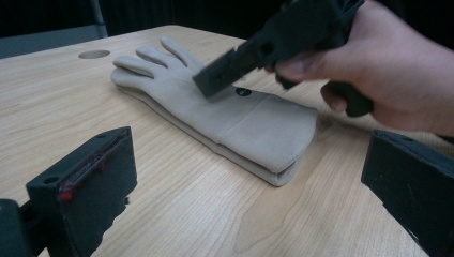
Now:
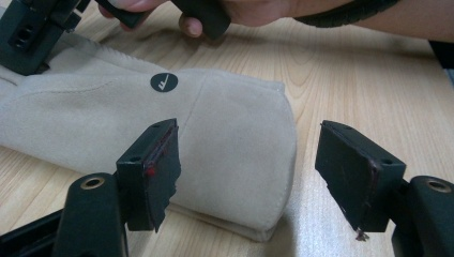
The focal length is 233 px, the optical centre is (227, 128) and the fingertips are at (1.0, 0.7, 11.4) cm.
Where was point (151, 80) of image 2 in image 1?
[236, 89]
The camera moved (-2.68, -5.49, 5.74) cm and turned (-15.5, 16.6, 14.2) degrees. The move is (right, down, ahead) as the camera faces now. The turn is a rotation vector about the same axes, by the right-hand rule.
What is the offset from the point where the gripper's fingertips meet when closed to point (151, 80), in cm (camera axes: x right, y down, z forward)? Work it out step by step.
Same point in image 1: (236, 89)
Lens distortion: small
Corrected for the turn = (236, 89) rotated by (15.5, -16.6, -14.2) degrees = (145, 24)
Shift in y = 24 - 80 = -56 px
Pixels from centre = 24 - 128 = -104 px
Depth = (focal length * move down - pixels from centre * move ahead) / shift = (233 * (-5.49) - (-104) * 5.74) / (-56) = (-1279.17 - (-596.96)) / (-56) = -682.21 / (-56) = 12.2 cm
Right of the camera = (x - centre x) * depth / focal length = (151 - 227) * 12.2 / 233 = -4.0 cm
Down from the camera = (y - centre y) * depth / focal length = (80 - 128) * 12.2 / 233 = -2.5 cm
From the fingertips = (right, down, depth) - fingertips = (-4.0, -2.5, 12.2) - (1.0, 0.7, 11.4) = (-5.0, -3.2, 0.8) cm
Would the fingertips close on that exact spot? no
